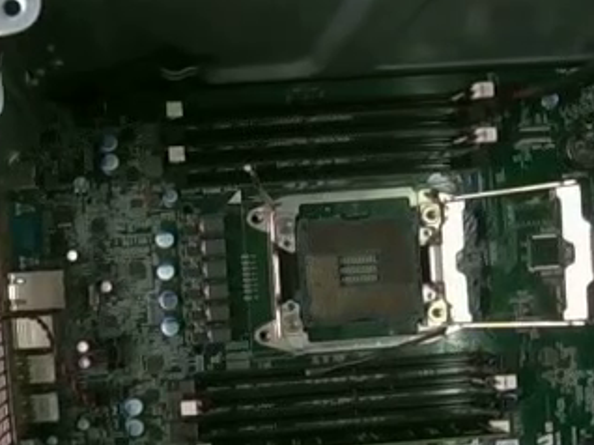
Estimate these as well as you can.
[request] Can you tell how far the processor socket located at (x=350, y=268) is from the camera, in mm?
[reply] Around 359 millimeters.
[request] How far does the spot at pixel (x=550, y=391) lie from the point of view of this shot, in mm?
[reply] Looks like 373 millimeters.
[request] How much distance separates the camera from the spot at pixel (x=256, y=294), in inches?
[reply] Maybe 13.8 inches.
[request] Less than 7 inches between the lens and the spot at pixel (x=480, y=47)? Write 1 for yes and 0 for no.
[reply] 0
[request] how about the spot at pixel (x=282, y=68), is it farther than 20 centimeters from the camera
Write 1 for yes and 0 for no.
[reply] 1
